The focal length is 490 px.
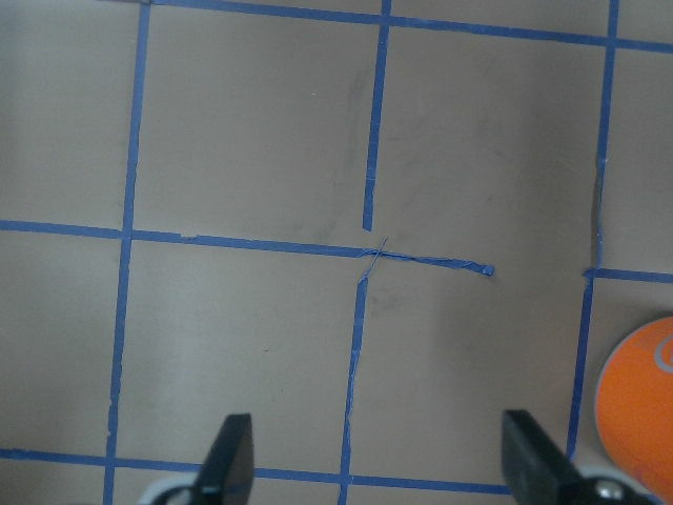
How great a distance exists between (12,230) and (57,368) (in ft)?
0.486

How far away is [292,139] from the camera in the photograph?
0.498 meters

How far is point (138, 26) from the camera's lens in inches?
19.30

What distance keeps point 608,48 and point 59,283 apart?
0.614 meters

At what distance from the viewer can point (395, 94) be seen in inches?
19.63

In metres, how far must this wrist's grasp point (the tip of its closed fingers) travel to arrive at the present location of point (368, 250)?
0.350

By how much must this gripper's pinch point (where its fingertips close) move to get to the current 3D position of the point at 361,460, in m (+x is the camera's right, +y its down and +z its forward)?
(0.012, 0.158, 0.351)

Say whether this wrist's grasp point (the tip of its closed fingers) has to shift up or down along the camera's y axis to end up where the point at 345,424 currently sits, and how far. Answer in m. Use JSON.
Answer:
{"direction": "down", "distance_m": 0.120}

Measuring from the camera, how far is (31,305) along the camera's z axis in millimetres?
498

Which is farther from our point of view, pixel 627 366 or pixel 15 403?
pixel 15 403

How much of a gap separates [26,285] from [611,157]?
0.617m

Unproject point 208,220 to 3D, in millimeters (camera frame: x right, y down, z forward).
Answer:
(-132, -35, 499)

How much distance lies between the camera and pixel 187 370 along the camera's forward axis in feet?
1.654

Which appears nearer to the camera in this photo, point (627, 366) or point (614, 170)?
point (627, 366)

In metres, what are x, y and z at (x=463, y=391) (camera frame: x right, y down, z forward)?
(0.131, 0.144, 0.511)

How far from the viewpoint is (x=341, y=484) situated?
1.680 feet

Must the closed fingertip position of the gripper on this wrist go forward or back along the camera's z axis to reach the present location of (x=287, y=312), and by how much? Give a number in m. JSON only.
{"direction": "forward", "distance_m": 0.344}

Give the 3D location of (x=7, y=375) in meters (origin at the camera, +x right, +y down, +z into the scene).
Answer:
(-0.340, 0.124, 0.500)

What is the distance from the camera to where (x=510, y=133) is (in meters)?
0.503

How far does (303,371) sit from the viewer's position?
50.7 centimetres

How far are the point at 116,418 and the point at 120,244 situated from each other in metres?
0.180

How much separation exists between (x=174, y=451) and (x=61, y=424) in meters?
0.120

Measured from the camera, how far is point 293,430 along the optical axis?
509mm

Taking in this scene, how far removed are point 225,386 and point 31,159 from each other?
0.304 m
